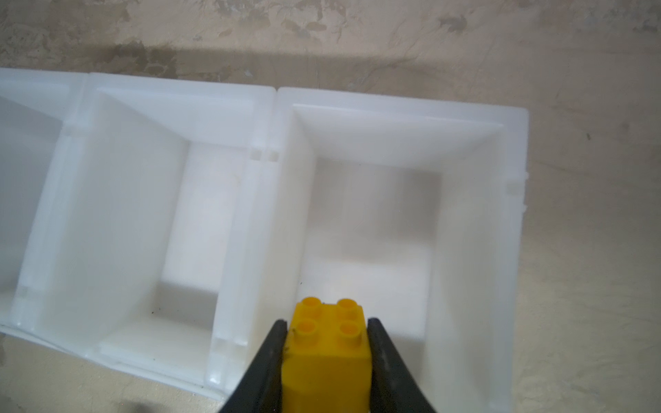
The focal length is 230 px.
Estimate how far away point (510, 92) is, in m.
0.185
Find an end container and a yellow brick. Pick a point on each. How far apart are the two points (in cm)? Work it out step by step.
End container: at (515, 232), depth ≈ 10.1 cm
Yellow brick: at (325, 353), depth ≈ 7.1 cm
Offset across the image ≈ 8.8 cm
Depth offset = 10.1 - 7.1 = 3.0 cm
Straight-line distance = sqrt(offset across the image^2 + depth offset^2) = sqrt(8.8^2 + 3.0^2) = 9.3 cm
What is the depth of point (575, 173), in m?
0.171
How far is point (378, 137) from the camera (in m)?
0.136
